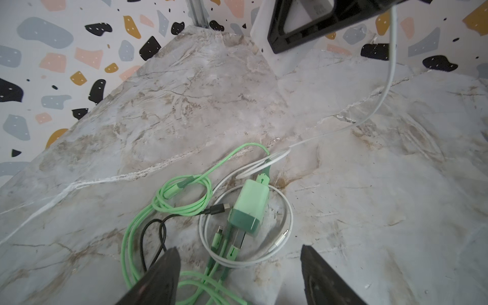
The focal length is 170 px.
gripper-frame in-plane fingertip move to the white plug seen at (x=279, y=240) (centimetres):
right 3.7, down 5.4
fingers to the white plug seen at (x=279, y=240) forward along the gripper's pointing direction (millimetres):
52
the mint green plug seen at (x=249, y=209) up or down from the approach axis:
down
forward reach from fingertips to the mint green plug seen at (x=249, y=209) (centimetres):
5.8
